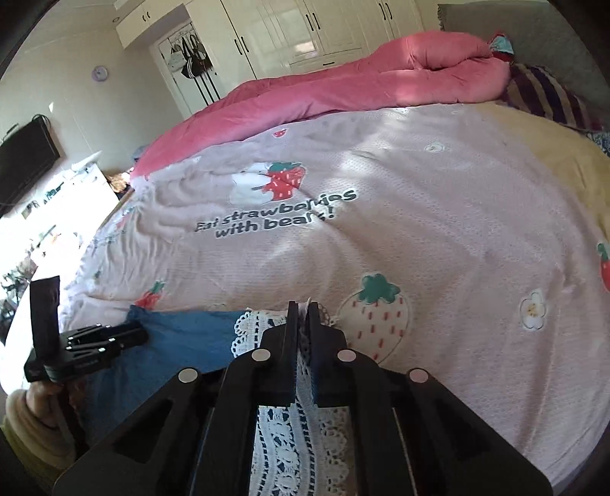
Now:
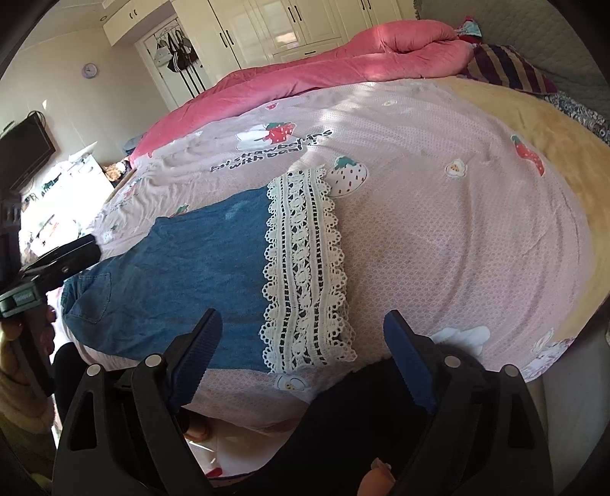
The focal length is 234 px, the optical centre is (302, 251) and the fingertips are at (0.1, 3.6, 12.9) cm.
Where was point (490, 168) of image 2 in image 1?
[572, 302]
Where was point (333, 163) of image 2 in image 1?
[357, 280]
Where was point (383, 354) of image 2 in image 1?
out of view
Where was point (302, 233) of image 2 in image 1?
[290, 454]
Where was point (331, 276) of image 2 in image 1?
out of view
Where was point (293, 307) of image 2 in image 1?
out of view
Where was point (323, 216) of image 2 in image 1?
[320, 436]
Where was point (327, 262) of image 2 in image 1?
out of view
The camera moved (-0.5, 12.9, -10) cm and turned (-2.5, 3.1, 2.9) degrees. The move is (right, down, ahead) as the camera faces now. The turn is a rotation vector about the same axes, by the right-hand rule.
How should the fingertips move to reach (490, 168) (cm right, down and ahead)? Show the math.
Match in image 1: (572, 302)
Lens distortion: too large to triangulate
Depth by eye ≈ 19.4 cm
Right of the camera ≈ 21.9 cm
Down from the camera ≈ -9.7 cm
From the fingertips = (right, down, depth) - fingertips = (21.9, -9.7, 19.4) - (0.1, 3.6, 12.9) = (21.8, -13.3, 6.5) cm
Between the fingers? no
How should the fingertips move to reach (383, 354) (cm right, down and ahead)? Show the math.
Match in image 1: out of view, so can't triangulate
Depth by eye ≈ 15.5 cm
Right of the camera ≈ 6.0 cm
Down from the camera ≈ 7.7 cm
From the fingertips = (right, down, depth) - fingertips = (6.0, 7.7, 15.5) - (0.1, 3.6, 12.9) = (5.9, 4.1, 2.6) cm
Between the fingers? no
